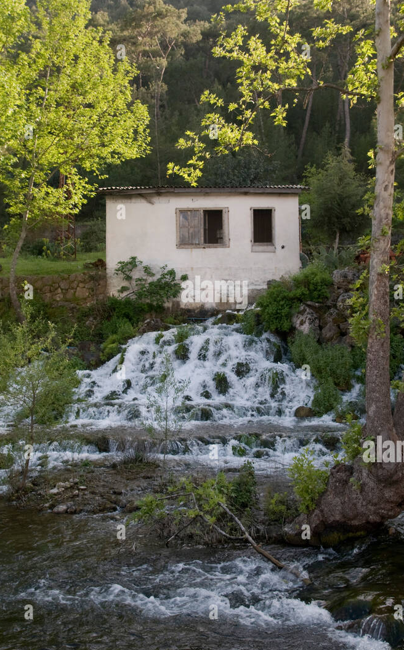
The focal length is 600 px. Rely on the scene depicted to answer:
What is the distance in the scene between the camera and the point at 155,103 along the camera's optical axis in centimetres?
3751

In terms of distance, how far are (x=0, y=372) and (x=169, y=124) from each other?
30306 mm

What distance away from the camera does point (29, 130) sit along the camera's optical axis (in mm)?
18951

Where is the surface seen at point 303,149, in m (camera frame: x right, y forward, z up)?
(6.60, 38.46, 11.38)

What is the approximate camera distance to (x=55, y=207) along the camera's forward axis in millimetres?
20314

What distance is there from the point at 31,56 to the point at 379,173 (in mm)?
16066

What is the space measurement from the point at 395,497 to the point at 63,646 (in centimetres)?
413

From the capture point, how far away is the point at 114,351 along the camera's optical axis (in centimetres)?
1784

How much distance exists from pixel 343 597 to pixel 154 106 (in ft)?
122

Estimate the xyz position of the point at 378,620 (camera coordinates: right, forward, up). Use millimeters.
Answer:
(1698, 5731, -2839)

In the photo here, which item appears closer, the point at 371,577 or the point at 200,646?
the point at 200,646

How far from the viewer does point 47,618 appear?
6169 millimetres

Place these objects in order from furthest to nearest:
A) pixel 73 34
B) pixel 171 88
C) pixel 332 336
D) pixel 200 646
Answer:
pixel 171 88 → pixel 73 34 → pixel 332 336 → pixel 200 646

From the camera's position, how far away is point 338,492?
754cm

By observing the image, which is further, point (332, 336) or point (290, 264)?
point (290, 264)

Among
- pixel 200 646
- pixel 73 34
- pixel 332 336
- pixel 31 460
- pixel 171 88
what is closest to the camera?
pixel 200 646

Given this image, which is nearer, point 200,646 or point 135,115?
point 200,646

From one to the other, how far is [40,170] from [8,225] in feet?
7.28

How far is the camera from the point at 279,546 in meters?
7.77

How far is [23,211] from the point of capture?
65.2ft

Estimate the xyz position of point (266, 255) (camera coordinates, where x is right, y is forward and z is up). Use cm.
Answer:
(233, 2135, 251)

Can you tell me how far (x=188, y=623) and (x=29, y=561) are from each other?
7.81 feet

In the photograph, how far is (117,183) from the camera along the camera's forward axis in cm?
3374
